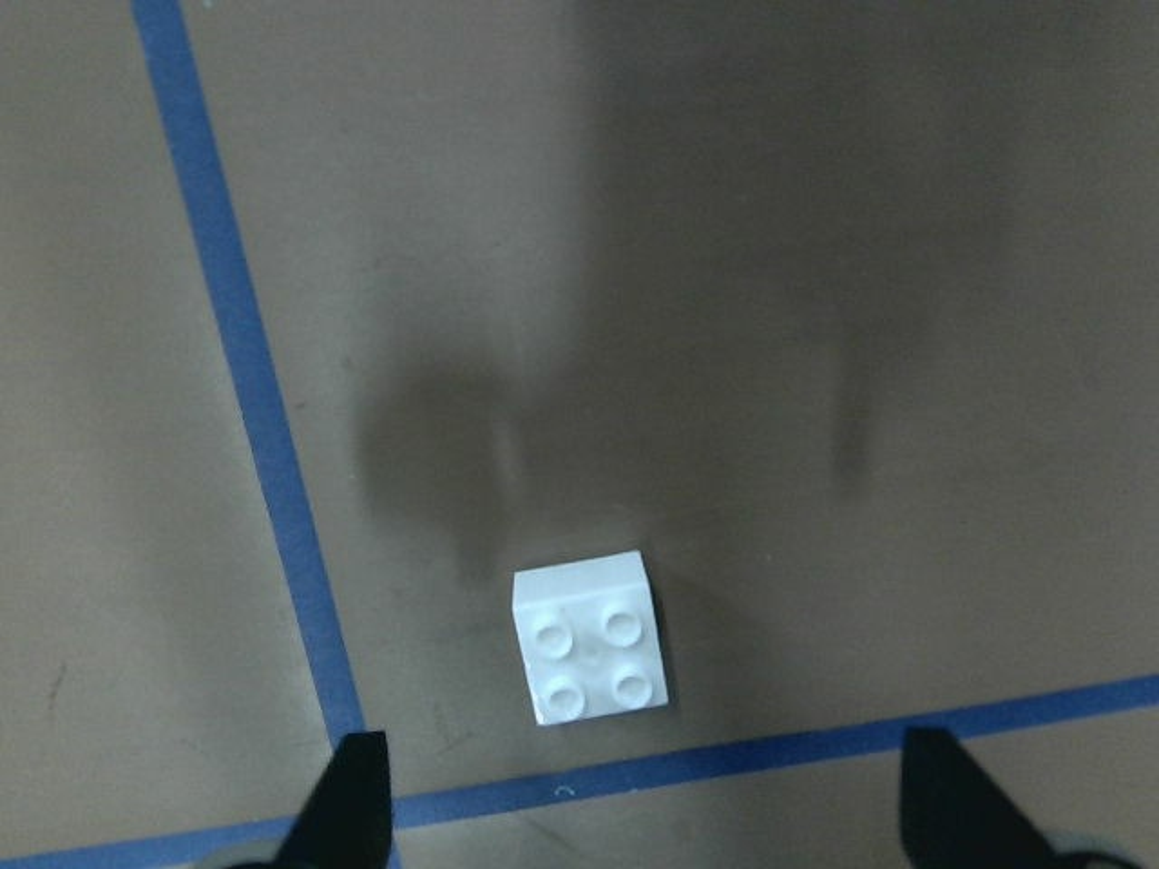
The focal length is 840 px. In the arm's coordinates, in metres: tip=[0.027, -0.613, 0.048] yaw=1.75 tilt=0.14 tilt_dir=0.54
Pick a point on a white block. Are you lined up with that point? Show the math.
White block: pixel (585, 616)
Spot straight below the gripper: (631, 650)
Error right in the image ~ -0.010 m
Error up in the image ~ 0.008 m
Image right, in the arm's axes = (cos(yaw), sin(yaw)) = (cos(1.75), sin(1.75)) = (-0.178, 0.984)
Image up, in the arm's axes = (-sin(yaw), cos(yaw)) = (-0.984, -0.178)
Move = error right * image right + error up * image up = -0.010 * (-0.178, 0.984) + 0.008 * (-0.984, -0.178) = (-0.006, -0.011) m
Goal = tip + move = (0.027, -0.613) + (-0.006, -0.011) = (0.021, -0.624) m
Length of the move = sqrt((-0.006)**2 + (-0.011)**2) = 0.013 m
Lined up (within 0.02 m)? 0.013 < 0.02, so yes
